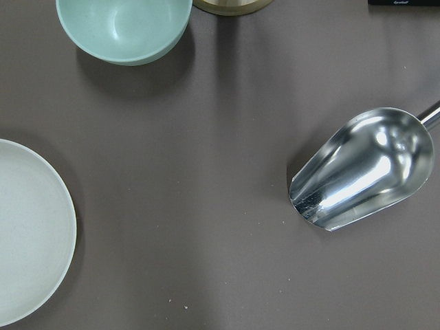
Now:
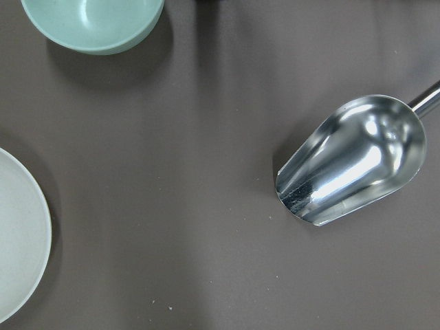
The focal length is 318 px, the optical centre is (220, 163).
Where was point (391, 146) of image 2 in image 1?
[400, 157]
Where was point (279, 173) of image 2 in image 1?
[293, 180]
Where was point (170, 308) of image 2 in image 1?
[186, 307]
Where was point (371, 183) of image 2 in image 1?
[381, 192]
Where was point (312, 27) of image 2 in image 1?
[326, 43]
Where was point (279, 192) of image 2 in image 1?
[292, 199]
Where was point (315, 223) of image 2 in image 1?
[326, 228]
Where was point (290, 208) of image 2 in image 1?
[302, 214]
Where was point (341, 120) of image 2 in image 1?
[352, 131]
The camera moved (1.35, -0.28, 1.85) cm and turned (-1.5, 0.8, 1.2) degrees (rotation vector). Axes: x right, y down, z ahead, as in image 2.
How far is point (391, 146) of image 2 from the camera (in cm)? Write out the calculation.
Match in image 1: (400, 157)
Lens distortion: small
Without the rotation = (400, 157) rotated by (1.5, -0.8, -1.2) degrees = (394, 145)
Shift in x = 394 - 391 = 3 px, too small to triangulate
Depth ≈ 31.6 cm
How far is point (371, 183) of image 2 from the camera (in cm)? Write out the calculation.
Match in image 1: (381, 192)
Lens distortion: small
Without the rotation = (381, 192) rotated by (1.5, -0.8, -1.2) degrees = (376, 180)
Shift in x = 376 - 371 = 5 px, too small to triangulate
Depth ≈ 32.0 cm
